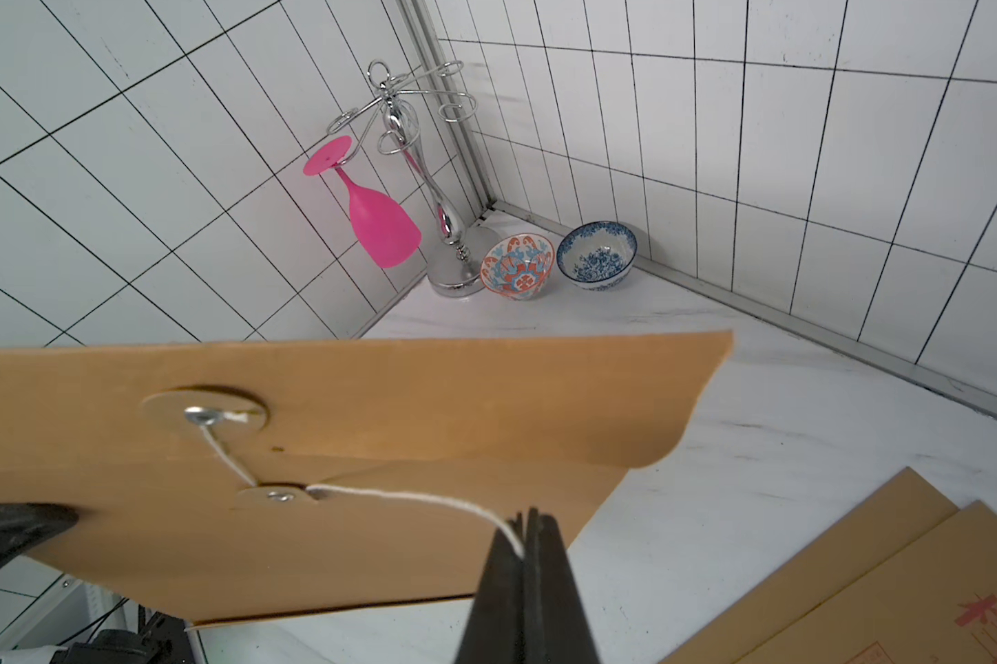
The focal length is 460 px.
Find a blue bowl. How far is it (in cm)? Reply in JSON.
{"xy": [595, 254], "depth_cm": 72.9}
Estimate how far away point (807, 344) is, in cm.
55.9
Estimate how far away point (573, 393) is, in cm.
10.8
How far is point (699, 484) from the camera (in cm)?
49.4
